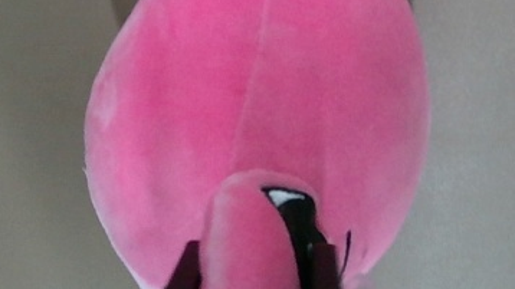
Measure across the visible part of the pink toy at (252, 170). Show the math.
True size ~ 12.0 cm
Edges: (93, 85), (388, 244)
Apparent size = sqrt((388 - 93)**2 + (244 - 85)**2) = 335 px
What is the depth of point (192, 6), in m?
0.176
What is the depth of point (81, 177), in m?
0.336
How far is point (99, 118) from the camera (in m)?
0.188
